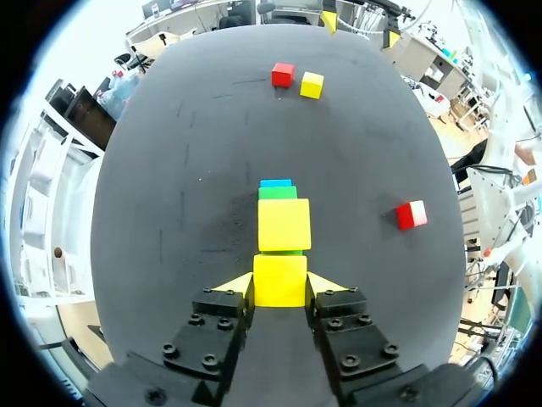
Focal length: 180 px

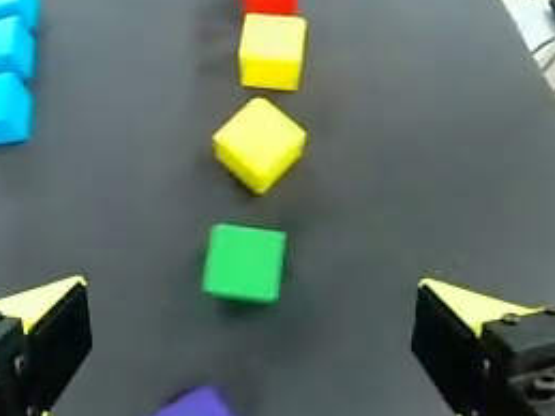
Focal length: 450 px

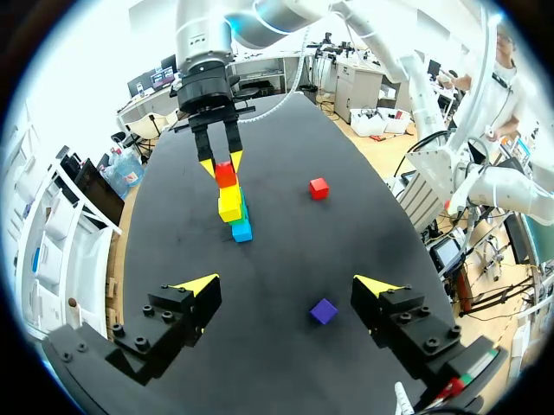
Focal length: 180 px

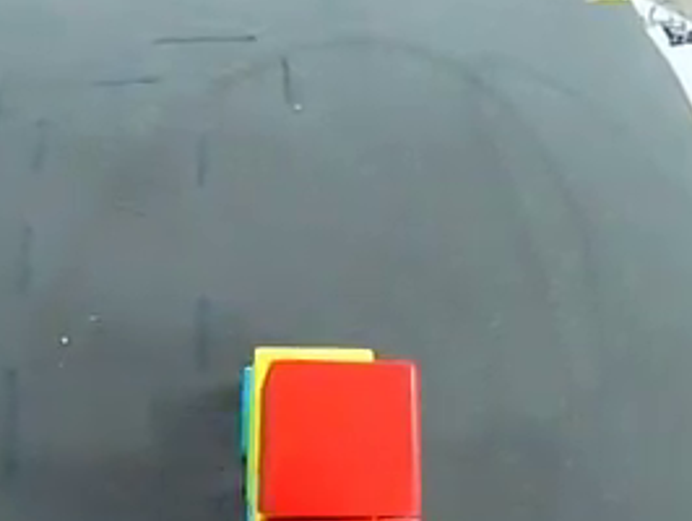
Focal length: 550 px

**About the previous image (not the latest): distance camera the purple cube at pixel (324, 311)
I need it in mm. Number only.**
234

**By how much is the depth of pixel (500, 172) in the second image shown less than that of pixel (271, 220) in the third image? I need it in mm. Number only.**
117

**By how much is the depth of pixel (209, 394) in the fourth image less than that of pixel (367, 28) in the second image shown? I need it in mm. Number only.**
54

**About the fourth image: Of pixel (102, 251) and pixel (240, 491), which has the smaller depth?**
pixel (240, 491)

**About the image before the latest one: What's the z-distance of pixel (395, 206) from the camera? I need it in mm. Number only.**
366

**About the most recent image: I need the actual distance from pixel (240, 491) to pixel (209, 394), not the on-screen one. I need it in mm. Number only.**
42

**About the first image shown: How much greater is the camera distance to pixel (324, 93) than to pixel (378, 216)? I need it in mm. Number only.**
47

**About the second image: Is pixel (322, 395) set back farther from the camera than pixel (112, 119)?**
no

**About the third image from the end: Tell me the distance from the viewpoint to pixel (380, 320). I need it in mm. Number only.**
218

